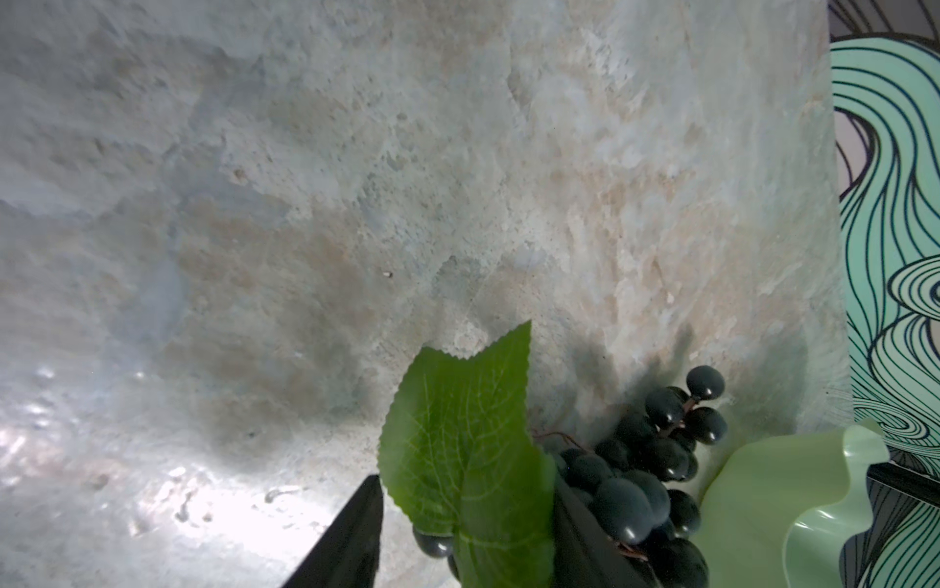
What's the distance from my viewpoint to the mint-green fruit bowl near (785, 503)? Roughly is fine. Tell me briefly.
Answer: 199 millimetres from the camera.
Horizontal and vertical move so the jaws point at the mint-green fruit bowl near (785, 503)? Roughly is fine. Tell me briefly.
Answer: Roughly 196 millimetres to the right and 103 millimetres down.
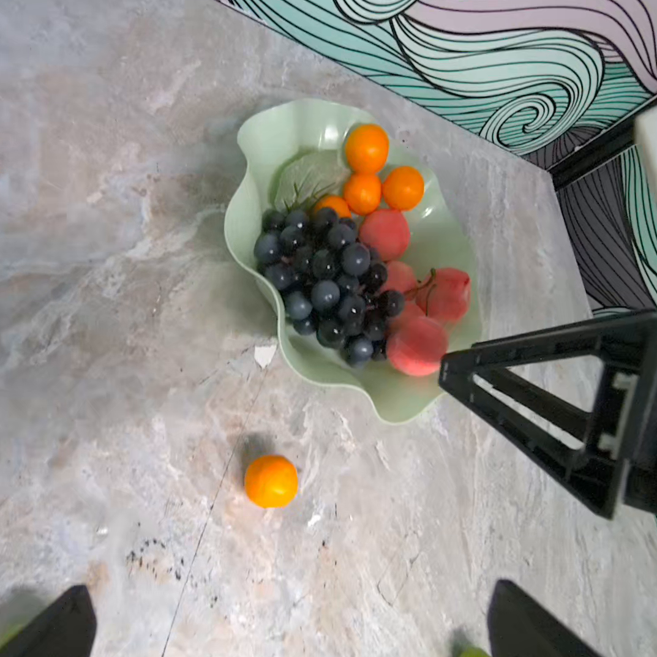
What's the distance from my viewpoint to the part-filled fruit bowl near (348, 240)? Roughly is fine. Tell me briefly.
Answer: 262 millimetres from the camera.
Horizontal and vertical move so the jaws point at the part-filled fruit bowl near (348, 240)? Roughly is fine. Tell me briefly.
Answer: Roughly 38 millimetres to the right and 36 millimetres up.
